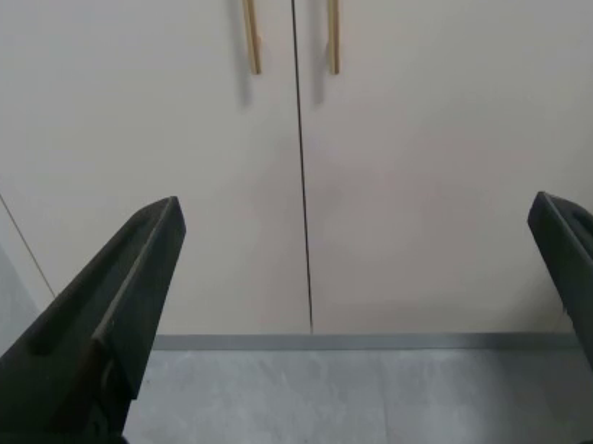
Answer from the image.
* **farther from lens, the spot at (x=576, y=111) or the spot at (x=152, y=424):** the spot at (x=152, y=424)
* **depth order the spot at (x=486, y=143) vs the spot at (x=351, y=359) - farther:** the spot at (x=351, y=359)
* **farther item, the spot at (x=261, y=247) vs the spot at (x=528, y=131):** the spot at (x=261, y=247)
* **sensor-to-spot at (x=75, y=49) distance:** 51.8 centimetres
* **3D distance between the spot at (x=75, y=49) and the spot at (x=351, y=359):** 67.1 centimetres
